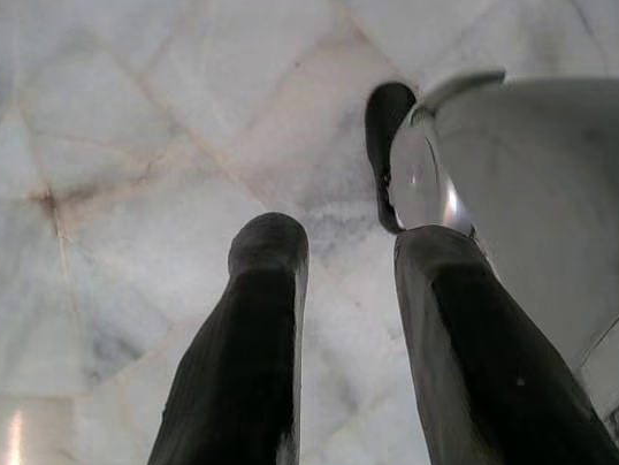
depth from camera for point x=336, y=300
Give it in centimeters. Around 64.6 centimeters
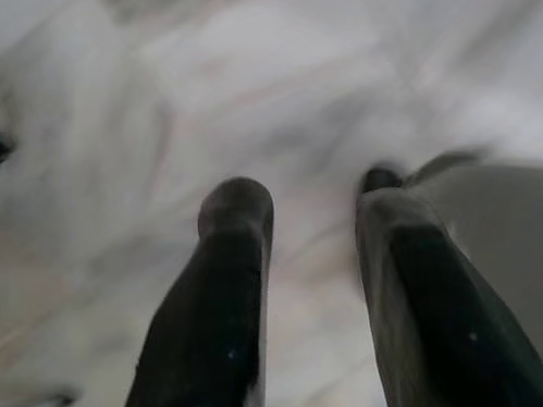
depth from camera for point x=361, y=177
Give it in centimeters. Around 60.9 centimeters
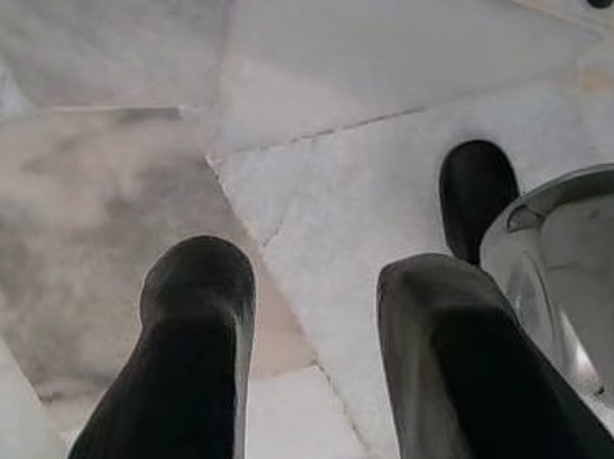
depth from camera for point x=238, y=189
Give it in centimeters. Around 64.9 centimeters
